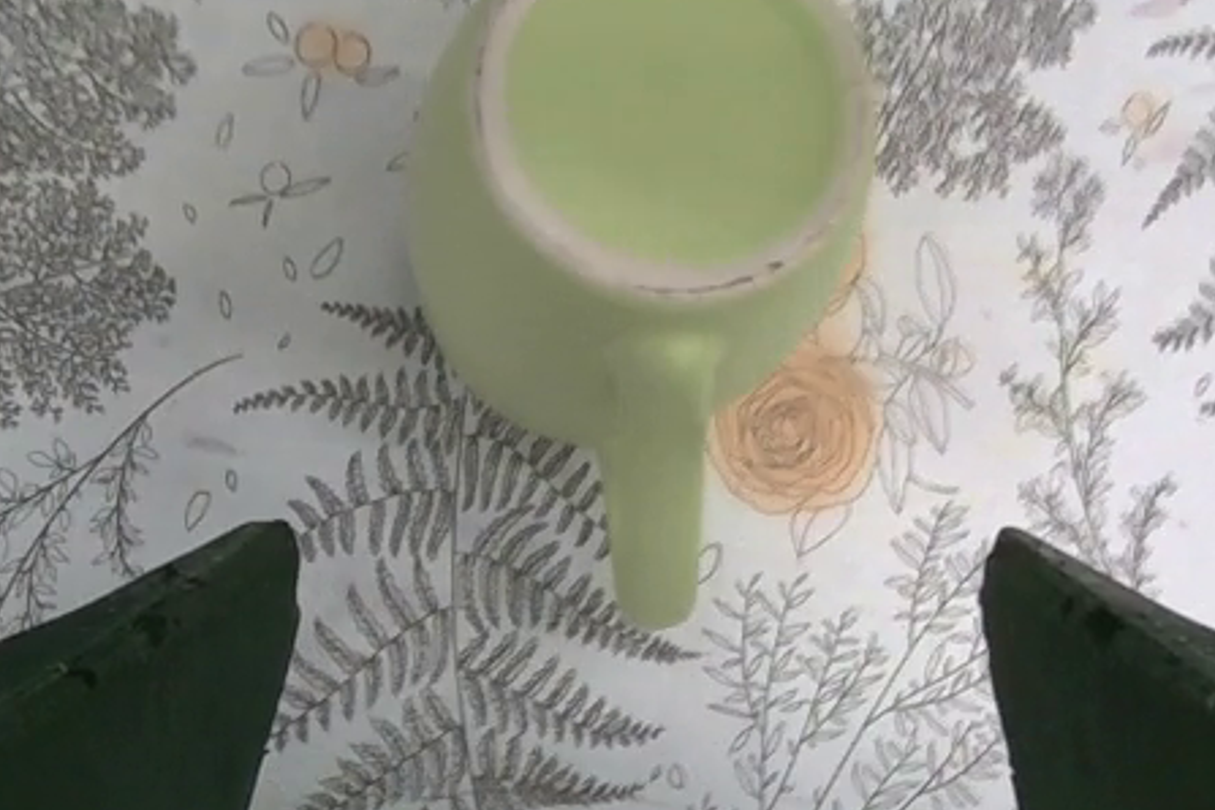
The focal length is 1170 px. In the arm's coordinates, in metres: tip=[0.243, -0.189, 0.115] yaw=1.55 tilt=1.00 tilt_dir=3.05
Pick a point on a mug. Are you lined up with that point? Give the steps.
Mug: pixel (648, 110)
Going straight down, the gripper lands at: (601, 553)
Gap right in the image ≈ 0.003 m
Gap up in the image ≈ 0.060 m
Image right, in the arm's axes = (cos(yaw), sin(yaw)) = (cos(1.55), sin(1.55)) = (0.021, 1.000)
Image up, in the arm's axes = (-sin(yaw), cos(yaw)) = (-1.000, 0.021)
Move = gap right × image right + gap up × image up = 0.003 × (0.021, 1.000) + 0.060 × (-1.000, 0.021) = (-0.060, 0.004) m
Target = tip + move = (0.243, -0.189) + (-0.060, 0.004) = (0.183, -0.185) m
Length of the move = √((-0.060)² + 0.004²) = 0.060 m
Lined up (within 0.02 m)? 0.060 ≥ 0.02, so no
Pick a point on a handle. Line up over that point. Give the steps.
Handle: pixel (664, 365)
Going straight down, the gripper lands at: (601, 553)
Gap right in the image ≈ 0.005 m
Gap up in the image ≈ 0.026 m
Image right, in the arm's axes = (cos(yaw), sin(yaw)) = (cos(1.55), sin(1.55)) = (0.021, 1.000)
Image up, in the arm's axes = (-sin(yaw), cos(yaw)) = (-1.000, 0.021)
Move = gap right × image right + gap up × image up = 0.005 × (0.021, 1.000) + 0.026 × (-1.000, 0.021) = (-0.026, 0.006) m
Target = tip + move = (0.243, -0.189) + (-0.026, 0.006) = (0.217, -0.183) m
Length of the move = √((-0.026)² + 0.006²) = 0.027 m
Lined up to begin with (within 0.02 m)? 0.027 ≥ 0.02, so no
